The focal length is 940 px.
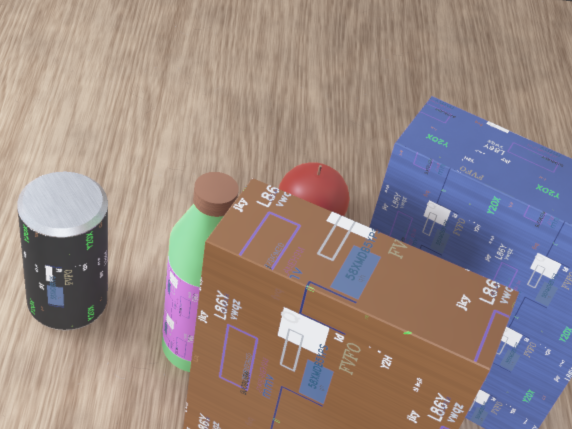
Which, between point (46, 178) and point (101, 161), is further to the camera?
point (101, 161)

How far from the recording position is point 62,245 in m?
0.671

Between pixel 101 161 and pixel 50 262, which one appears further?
pixel 101 161

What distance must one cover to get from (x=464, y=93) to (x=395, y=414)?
1.778ft

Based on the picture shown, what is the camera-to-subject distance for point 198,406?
669mm

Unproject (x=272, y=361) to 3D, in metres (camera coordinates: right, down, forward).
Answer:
(-0.009, 0.093, 0.595)

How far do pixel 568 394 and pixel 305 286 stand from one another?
34.6cm

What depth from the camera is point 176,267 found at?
2.176 feet

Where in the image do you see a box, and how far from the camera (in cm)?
[333,331], 54.9 cm

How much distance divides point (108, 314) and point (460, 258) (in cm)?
29.6

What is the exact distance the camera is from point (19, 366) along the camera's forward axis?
722mm

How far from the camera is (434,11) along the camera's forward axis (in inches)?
44.82

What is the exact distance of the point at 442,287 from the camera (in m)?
0.547

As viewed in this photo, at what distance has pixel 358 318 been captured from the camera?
53.2 cm

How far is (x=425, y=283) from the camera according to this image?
54.8 centimetres

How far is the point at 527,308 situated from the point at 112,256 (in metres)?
0.356

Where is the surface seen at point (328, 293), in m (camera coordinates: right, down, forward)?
(0.024, 0.045, 0.532)

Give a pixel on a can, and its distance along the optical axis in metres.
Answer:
(64, 249), 0.675 metres

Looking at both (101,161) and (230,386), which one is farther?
(101,161)
